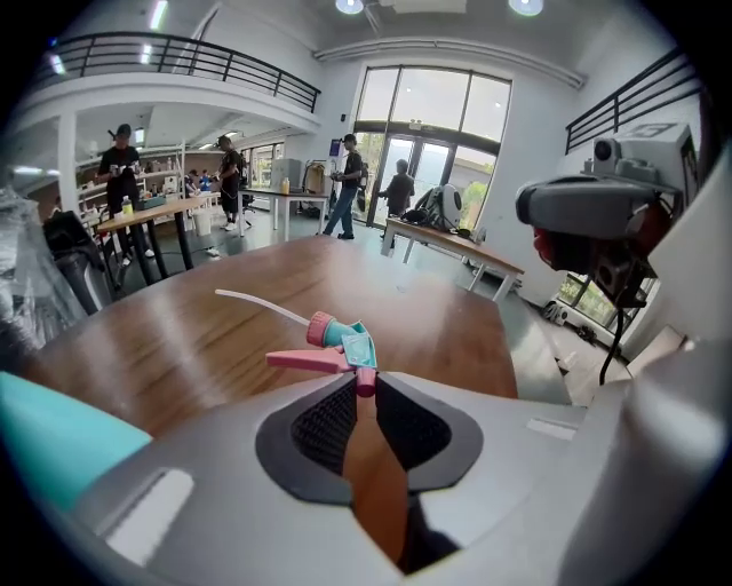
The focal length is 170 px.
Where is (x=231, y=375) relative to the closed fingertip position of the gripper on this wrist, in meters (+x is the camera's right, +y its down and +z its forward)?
(-0.146, 0.038, 0.030)

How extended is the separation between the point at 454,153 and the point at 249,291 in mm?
4306

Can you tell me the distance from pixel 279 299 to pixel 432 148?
171.39 inches

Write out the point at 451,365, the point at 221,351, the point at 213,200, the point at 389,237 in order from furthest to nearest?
the point at 213,200
the point at 389,237
the point at 451,365
the point at 221,351

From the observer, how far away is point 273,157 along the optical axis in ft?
14.01

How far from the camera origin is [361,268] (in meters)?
0.42

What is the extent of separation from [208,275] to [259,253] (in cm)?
13.8

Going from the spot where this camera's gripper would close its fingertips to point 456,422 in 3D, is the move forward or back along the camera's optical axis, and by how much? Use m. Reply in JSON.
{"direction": "back", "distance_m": 0.058}

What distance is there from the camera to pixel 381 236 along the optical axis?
3.70 m

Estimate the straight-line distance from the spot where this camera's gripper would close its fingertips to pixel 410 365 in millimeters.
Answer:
117

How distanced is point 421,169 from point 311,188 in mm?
2673

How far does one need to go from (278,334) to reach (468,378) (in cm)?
25.9

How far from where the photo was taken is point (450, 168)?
3.00m

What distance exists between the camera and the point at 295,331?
215 mm

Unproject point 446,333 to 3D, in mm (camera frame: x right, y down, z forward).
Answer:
(137, 78, 273)

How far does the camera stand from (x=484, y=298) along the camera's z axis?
42.5cm

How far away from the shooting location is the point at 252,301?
24.0 cm

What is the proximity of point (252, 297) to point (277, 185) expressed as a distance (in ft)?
17.82

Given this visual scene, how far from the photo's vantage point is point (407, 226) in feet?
3.81

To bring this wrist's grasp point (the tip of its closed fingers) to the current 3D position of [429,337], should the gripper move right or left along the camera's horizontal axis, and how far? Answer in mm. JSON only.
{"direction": "right", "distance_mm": 92}

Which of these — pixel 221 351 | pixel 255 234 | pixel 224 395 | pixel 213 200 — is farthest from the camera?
pixel 213 200

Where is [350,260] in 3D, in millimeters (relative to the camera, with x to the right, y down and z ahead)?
(-40, -72, 446)

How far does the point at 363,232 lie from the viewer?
360.5cm

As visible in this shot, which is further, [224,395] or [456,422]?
[224,395]

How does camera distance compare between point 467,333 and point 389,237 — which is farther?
point 389,237

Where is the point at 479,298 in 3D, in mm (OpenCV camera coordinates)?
(307, 28, 417)
